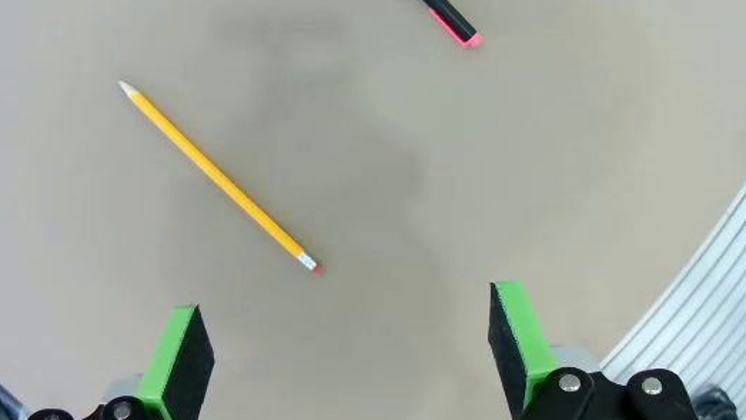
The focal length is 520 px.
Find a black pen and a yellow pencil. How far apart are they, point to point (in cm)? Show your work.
Black pen: at (444, 10), depth ≈ 32.5 cm
Yellow pencil: at (143, 103), depth ≈ 32.9 cm
Difference in the image plane ≈ 20.9 cm
Depth difference = 32.9 - 32.5 = 0.4 cm
Distance = √(difference in the image plane² + depth difference²) = √(20.9² + 0.4²) = 20.9 cm
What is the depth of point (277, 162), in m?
0.342
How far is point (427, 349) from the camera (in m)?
0.365
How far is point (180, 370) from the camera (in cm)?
12.6
